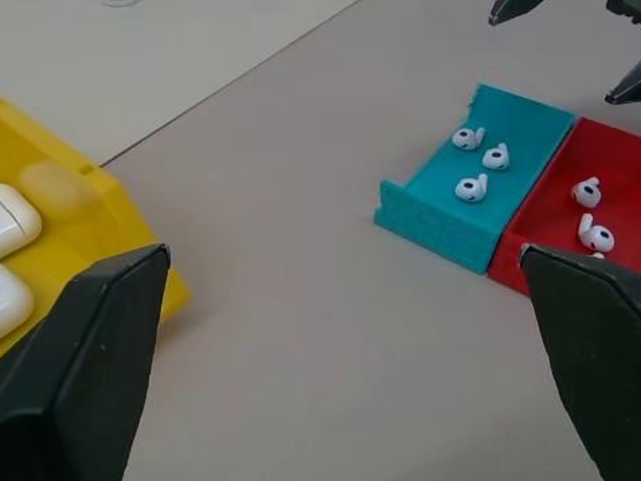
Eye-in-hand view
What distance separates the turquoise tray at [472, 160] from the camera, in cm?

Approximately 37.0 cm

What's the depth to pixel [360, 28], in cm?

Approximately 52.6 cm

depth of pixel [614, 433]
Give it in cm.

Approximately 7.6 cm

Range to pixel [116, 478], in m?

Approximately 0.073 m

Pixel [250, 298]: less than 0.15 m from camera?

No

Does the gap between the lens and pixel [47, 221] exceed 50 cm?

No

